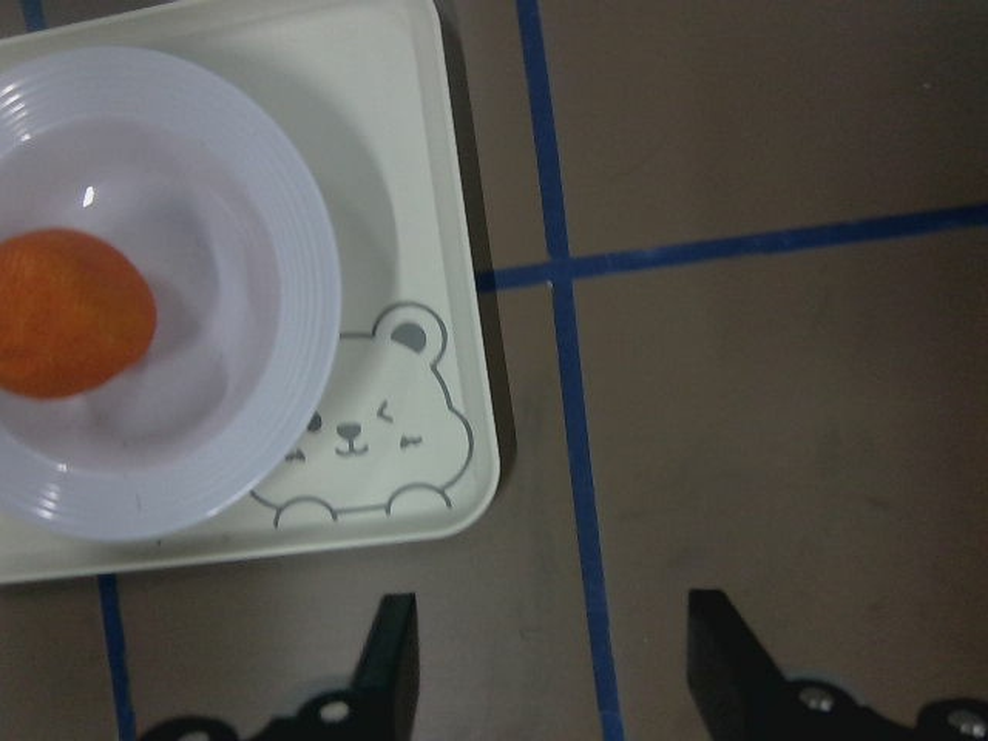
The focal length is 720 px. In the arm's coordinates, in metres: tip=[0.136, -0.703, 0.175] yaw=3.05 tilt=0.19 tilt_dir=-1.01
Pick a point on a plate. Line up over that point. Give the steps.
Plate: at (301, 309)
Where the gripper would land: (567, 506)
Gap right in the picture ≈ -0.121 m
Gap up in the picture ≈ 0.095 m
Picture right, in the arm's axes = (cos(yaw), sin(yaw)) = (cos(3.05), sin(3.05)) = (-0.996, 0.091)
Picture up, in the arm's axes = (-sin(yaw), cos(yaw)) = (-0.091, -0.996)
Move = gap right × picture right + gap up × picture up = -0.121 × (-0.996, 0.091) + 0.095 × (-0.091, -0.996) = (0.112, -0.106) m
New position = tip + move = (0.136, -0.703) + (0.112, -0.106) = (0.248, -0.809) m
Distance to move = √(0.112² + (-0.106)²) = 0.154 m
Already lined up (within 0.02 m)? 0.154 ≥ 0.02, so no
